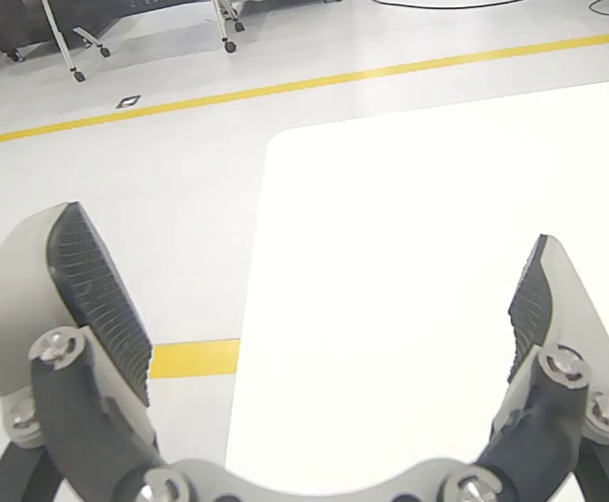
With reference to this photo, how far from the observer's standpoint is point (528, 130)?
1.415 feet

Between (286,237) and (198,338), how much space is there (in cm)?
92.1

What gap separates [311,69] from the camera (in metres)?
2.262

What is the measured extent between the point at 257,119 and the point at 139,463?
80.31 inches

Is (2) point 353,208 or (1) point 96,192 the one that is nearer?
(2) point 353,208

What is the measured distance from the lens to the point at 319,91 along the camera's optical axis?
2.067 metres

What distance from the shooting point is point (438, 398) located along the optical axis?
285 millimetres

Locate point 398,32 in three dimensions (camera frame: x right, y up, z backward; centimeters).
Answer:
(54.1, 126.1, -236.8)

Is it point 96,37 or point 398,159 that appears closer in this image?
point 398,159

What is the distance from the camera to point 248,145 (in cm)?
186.4

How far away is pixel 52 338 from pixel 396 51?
96.37 inches

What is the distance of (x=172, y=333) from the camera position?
1.285 m

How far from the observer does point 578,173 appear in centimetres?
37.9

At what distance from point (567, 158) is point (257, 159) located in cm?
148.4

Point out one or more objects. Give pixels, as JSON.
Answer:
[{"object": "black cable", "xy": [458, 7]}]

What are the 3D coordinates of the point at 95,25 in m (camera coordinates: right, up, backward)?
(-1.610, 1.723, -3.208)

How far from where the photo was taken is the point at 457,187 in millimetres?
402

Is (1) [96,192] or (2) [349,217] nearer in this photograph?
(2) [349,217]
